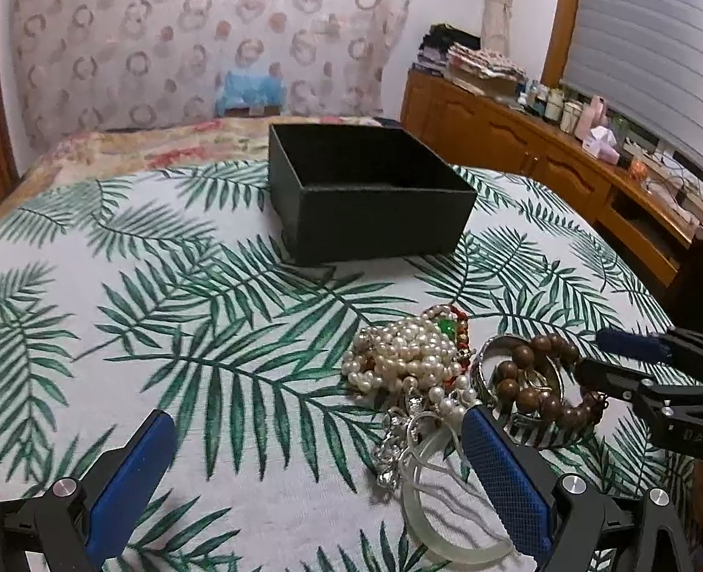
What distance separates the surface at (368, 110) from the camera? 2.068 m
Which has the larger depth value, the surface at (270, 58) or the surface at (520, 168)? the surface at (270, 58)
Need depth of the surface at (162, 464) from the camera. 0.088 m
